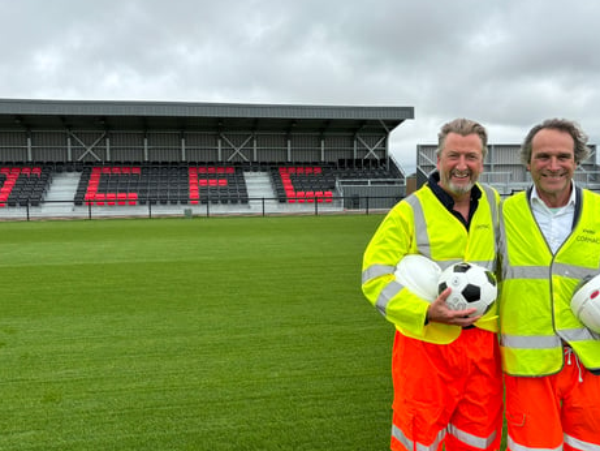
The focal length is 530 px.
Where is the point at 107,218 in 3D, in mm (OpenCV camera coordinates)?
(-9497, -352, 26822)

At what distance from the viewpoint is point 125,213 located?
101 feet

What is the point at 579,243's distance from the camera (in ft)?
7.18

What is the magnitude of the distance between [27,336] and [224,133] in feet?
118

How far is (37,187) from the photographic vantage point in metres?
35.7

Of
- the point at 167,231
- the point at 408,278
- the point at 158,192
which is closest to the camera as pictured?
the point at 408,278

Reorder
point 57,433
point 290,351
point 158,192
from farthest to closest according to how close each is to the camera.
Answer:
point 158,192 → point 290,351 → point 57,433

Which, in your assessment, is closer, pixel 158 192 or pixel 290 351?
pixel 290 351

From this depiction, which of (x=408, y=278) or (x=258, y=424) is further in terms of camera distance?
(x=258, y=424)

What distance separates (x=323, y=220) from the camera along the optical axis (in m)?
22.0

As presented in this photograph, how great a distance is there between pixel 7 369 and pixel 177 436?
84.1 inches

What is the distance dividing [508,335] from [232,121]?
123ft

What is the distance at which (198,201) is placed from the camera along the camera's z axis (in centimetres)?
3358

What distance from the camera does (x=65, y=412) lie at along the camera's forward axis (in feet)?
12.6

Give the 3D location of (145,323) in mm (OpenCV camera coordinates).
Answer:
(-1739, 1109, 6074)

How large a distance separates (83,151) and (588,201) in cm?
4141

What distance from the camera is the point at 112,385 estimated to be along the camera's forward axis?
14.2 ft

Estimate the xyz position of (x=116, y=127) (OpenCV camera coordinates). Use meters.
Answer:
(-13.10, -7.04, 38.85)

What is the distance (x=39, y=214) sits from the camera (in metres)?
30.8

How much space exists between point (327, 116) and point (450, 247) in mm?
35695

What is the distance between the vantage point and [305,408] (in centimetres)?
376

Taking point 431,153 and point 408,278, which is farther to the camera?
point 431,153

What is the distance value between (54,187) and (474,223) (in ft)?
125
